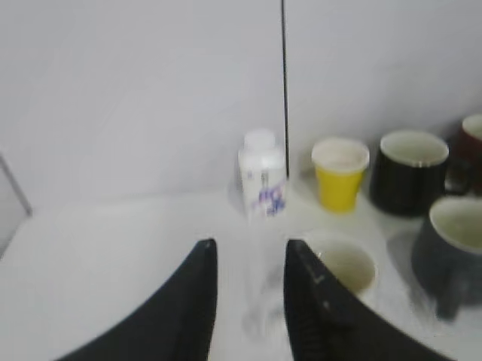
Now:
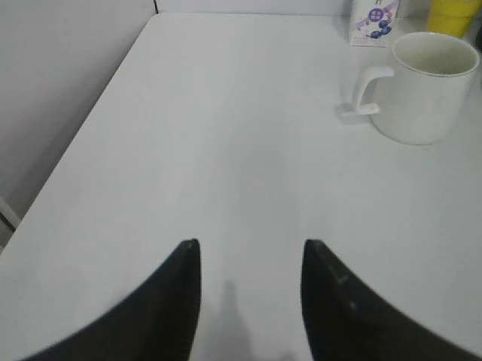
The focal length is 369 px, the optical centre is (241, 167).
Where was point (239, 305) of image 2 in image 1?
out of view
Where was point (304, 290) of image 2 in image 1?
on the gripper
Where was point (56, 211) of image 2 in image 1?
out of view
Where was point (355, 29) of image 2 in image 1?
[251, 208]
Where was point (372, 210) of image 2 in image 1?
out of view
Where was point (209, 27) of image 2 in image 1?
[93, 224]
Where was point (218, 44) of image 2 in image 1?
[102, 249]
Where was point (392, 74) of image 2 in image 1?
hidden
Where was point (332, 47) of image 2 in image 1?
[230, 228]
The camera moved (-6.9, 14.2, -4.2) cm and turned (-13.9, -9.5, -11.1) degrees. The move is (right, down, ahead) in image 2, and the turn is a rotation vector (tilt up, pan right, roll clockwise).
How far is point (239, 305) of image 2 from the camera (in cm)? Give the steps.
Same point in image 1: out of view, so can't triangulate
Depth ≈ 29.1 cm
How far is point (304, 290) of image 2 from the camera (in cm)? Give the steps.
Same point in image 1: it moves with the camera, so can't triangulate
Depth ≈ 11.2 cm
